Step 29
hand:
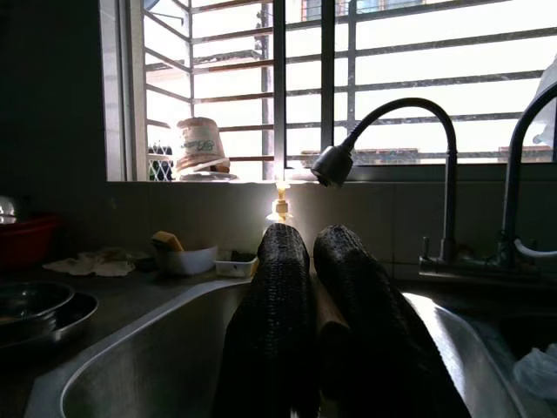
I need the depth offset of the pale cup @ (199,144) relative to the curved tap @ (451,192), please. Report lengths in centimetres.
Around 53.6 cm, I think.
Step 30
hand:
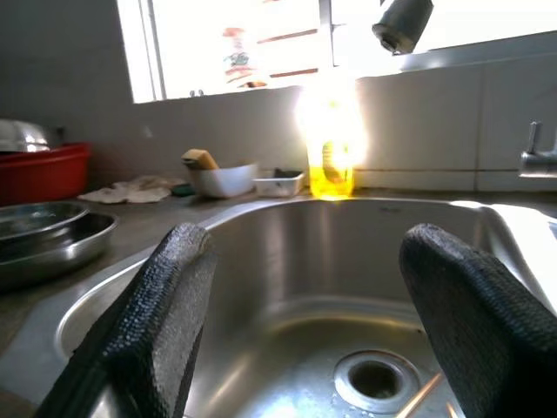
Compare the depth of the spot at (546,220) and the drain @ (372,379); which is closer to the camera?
The spot at (546,220) is closer to the camera.
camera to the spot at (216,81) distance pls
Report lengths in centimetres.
Estimated at 94.5 cm.
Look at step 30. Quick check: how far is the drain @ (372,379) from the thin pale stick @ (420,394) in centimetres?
Estimated: 5.9 cm.
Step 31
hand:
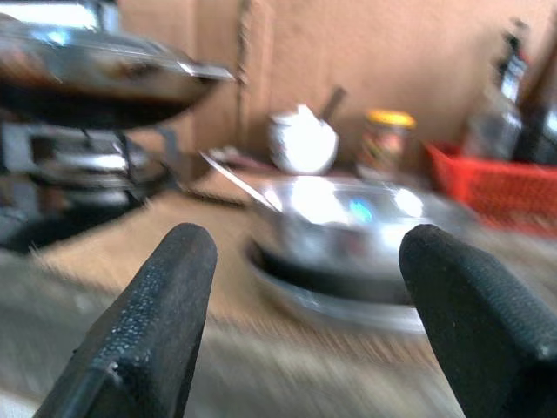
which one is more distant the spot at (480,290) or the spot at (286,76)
The spot at (286,76) is more distant.
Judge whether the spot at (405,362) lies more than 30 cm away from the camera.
No
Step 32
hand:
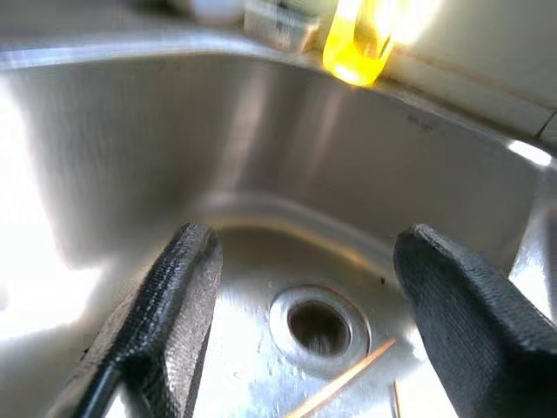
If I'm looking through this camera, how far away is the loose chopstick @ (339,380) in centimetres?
32.2 cm from the camera.
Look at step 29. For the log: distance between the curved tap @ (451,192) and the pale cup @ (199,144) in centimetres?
Around 74.3 cm.
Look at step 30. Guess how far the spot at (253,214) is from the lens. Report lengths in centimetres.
The camera is 53.2 cm from the spot at (253,214).
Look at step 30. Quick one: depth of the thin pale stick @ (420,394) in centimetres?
Around 42.6 cm.
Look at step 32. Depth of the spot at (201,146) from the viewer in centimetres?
Approximately 35.8 cm.
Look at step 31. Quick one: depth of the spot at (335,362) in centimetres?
It's 18.9 cm away.
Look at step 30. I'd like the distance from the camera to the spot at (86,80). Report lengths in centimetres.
84.9 cm or so.
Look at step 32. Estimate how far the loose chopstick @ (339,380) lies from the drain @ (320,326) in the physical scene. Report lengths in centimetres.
Just about 5.7 cm.
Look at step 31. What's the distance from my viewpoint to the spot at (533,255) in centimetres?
Looks like 36.1 cm.
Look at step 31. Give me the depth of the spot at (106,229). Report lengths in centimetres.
Roughly 30.9 cm.
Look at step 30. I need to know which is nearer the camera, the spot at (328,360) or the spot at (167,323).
The spot at (167,323), I think.
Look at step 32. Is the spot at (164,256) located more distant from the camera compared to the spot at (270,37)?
No
